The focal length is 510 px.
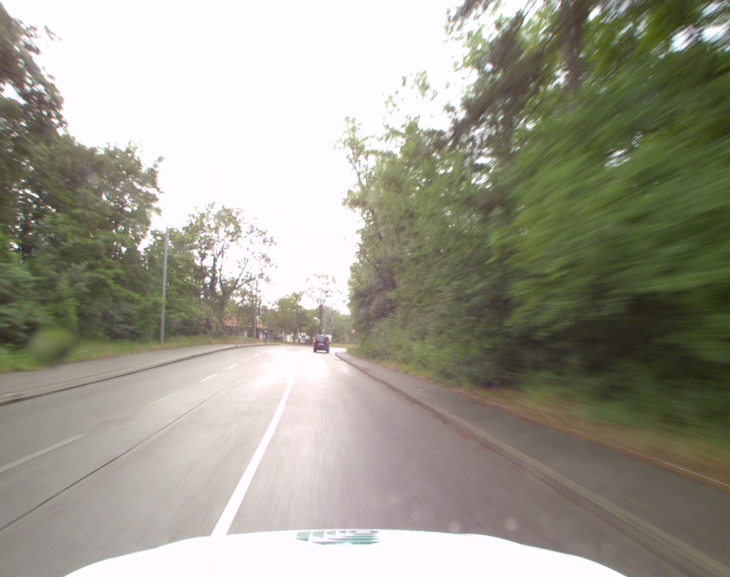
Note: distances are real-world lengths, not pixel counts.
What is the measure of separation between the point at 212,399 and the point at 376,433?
5.49 m

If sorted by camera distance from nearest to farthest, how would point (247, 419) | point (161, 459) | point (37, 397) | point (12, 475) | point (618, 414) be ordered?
point (12, 475) < point (161, 459) < point (618, 414) < point (247, 419) < point (37, 397)

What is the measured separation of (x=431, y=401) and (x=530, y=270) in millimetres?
4280

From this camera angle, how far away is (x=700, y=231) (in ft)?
19.4

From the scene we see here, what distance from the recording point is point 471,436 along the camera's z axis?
7.73m

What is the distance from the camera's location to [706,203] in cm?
587

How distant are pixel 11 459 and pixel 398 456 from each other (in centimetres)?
481

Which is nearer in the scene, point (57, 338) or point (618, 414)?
point (618, 414)

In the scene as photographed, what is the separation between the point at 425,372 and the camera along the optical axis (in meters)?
17.2

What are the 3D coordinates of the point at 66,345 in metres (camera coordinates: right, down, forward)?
(-14.40, 2.70, 23.37)

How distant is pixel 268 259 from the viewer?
62.7 metres

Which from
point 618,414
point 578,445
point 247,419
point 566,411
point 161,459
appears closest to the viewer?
point 161,459

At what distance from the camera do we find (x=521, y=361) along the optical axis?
12645mm

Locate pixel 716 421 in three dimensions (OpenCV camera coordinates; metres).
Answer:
(3.93, 1.50, 5.92)

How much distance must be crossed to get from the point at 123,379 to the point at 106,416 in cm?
742

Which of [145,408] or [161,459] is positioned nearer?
[161,459]

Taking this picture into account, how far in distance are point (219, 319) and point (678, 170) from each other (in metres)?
54.4

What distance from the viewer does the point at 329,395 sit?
12.8 m

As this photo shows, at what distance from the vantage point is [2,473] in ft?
17.1

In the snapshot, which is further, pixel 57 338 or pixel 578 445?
pixel 57 338

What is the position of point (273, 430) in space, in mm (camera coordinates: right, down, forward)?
(-1513, 2285, 8038)

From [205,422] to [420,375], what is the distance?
10583 mm

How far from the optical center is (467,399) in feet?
38.0
